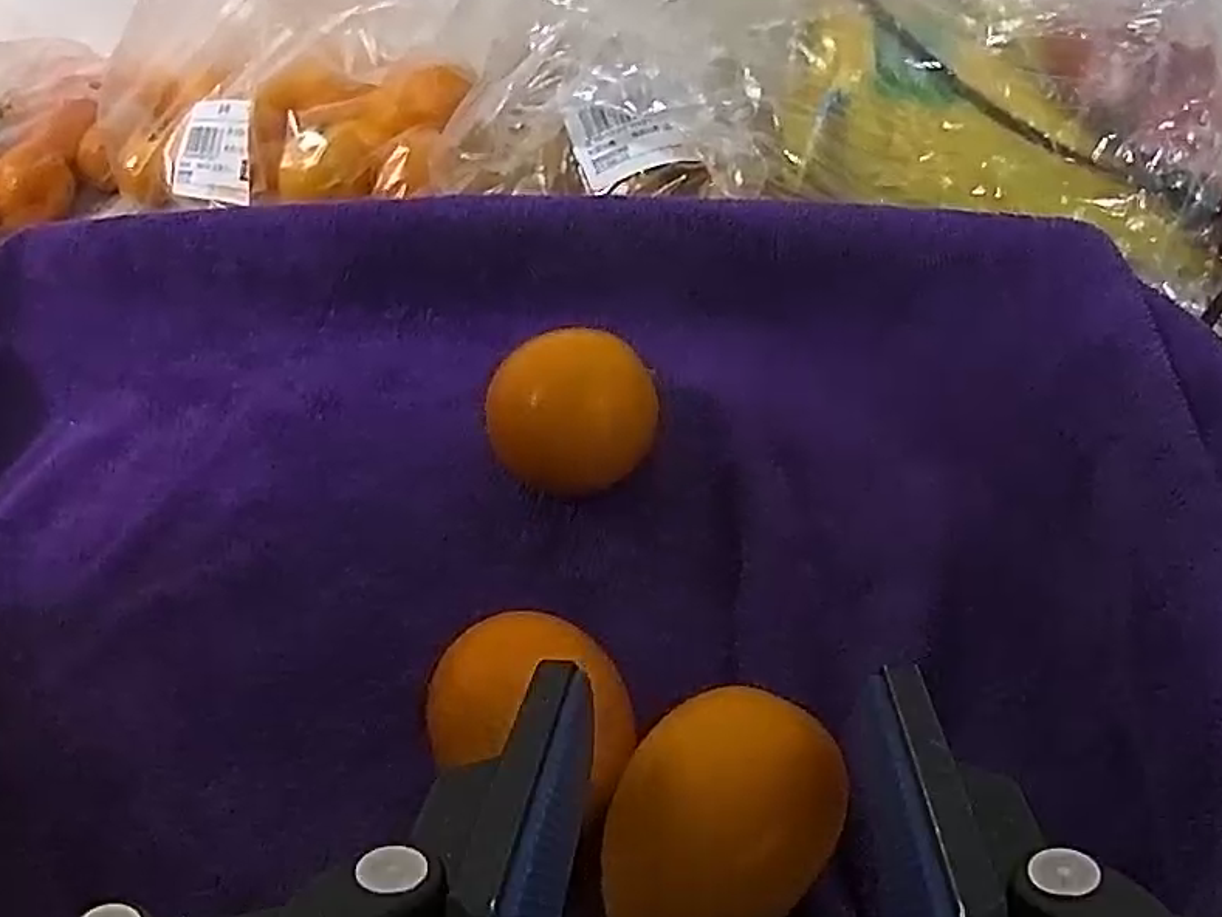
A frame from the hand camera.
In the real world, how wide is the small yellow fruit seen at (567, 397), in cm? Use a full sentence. The physical width of the small yellow fruit seen at (567, 397) comes out to 3.5 centimetres.
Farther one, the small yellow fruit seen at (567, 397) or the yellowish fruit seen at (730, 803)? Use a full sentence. Out of the small yellow fruit seen at (567, 397) and the yellowish fruit seen at (730, 803), the one further from the camera is the small yellow fruit.
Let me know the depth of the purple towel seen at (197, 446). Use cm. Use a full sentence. The purple towel seen at (197, 446) appears at a camera distance of 21.4 centimetres.
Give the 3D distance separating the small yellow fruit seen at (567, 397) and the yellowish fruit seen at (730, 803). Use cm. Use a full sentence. A straight line from the small yellow fruit seen at (567, 397) to the yellowish fruit seen at (730, 803) would be 9.3 centimetres long.
